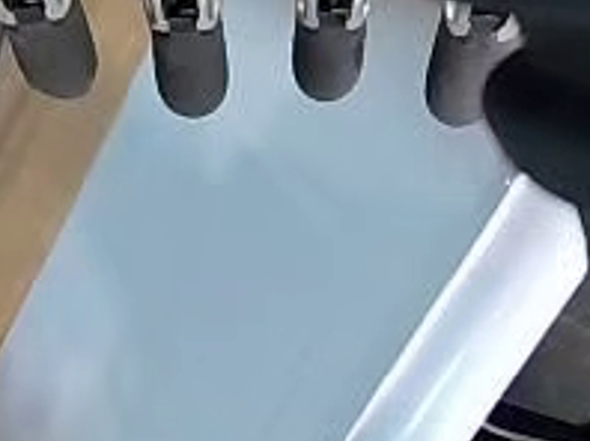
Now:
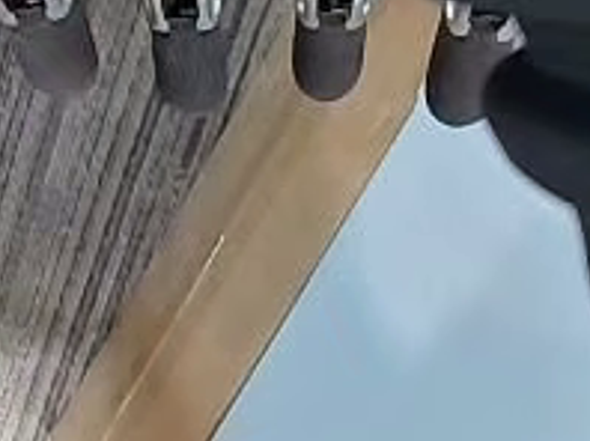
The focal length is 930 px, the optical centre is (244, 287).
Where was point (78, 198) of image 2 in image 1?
out of view
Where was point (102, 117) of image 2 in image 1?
out of view
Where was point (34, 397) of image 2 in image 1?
out of view
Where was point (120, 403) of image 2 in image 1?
out of view
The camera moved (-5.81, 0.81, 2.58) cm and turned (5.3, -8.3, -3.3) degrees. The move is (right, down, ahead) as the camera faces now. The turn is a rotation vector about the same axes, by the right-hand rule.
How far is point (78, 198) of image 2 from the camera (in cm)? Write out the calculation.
In image 1: out of view, so can't triangulate
Estimated depth ~ 65.9 cm
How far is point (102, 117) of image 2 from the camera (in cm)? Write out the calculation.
In image 1: out of view, so can't triangulate
Estimated depth ~ 63.9 cm
